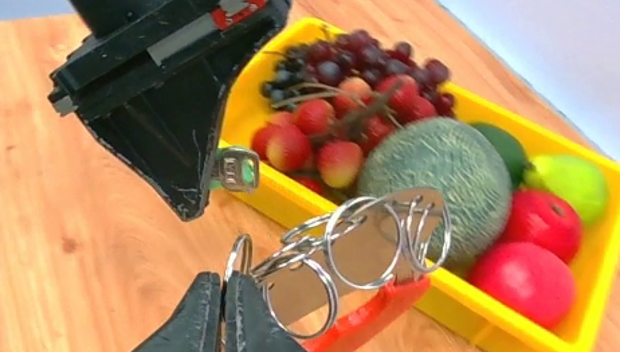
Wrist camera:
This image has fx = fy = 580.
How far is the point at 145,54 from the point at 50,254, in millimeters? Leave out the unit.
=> 285
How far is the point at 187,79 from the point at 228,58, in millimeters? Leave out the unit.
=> 24
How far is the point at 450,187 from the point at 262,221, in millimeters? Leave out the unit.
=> 167
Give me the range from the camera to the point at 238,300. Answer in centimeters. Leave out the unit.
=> 11.7
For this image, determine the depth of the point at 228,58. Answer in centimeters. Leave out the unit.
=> 23.3
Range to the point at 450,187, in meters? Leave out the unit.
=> 0.442
